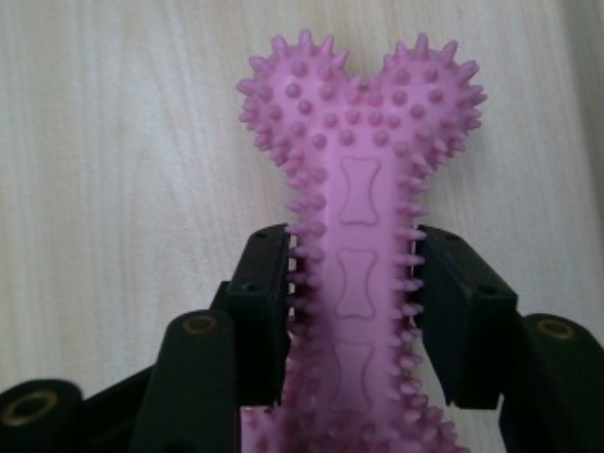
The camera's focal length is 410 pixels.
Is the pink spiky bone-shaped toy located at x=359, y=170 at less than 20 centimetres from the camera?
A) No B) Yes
B) Yes
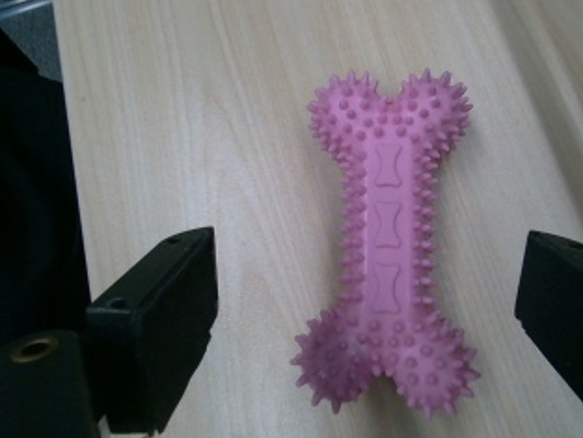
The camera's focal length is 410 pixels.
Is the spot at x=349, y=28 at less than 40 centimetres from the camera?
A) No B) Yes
B) Yes
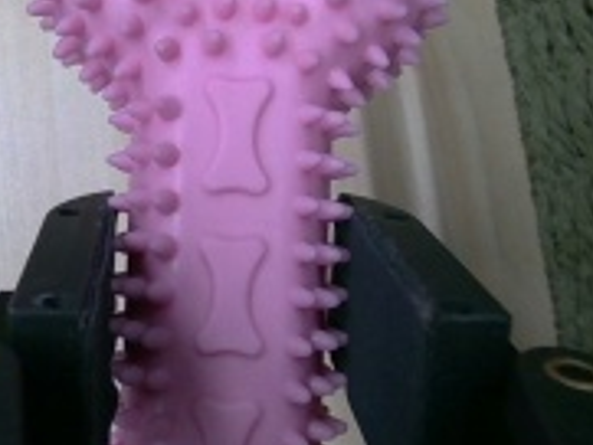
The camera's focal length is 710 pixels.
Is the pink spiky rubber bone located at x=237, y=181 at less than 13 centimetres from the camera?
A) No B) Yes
B) Yes
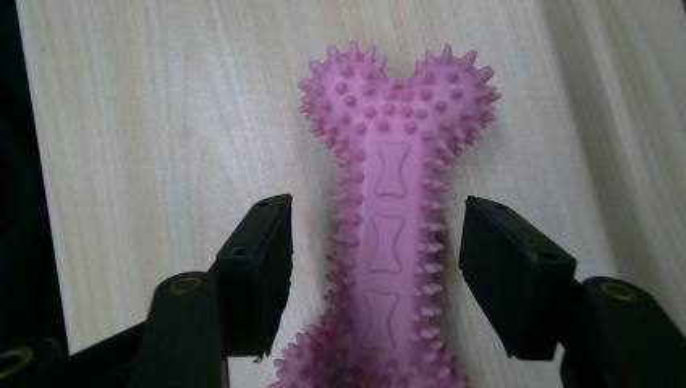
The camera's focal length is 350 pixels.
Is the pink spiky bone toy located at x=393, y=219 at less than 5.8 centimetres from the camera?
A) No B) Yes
A) No
